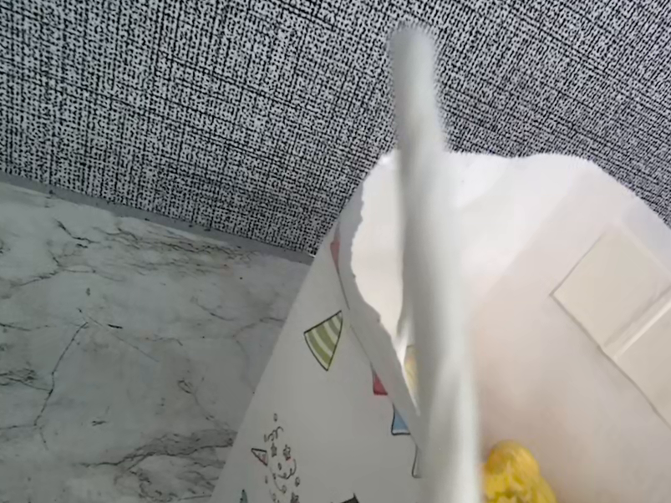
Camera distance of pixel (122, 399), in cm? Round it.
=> 37 cm
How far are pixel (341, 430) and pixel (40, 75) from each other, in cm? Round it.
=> 38 cm
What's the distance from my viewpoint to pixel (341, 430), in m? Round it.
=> 0.19 m
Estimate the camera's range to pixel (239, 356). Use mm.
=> 425 mm
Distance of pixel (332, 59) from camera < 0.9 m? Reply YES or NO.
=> YES
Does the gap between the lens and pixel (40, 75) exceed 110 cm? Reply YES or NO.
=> NO
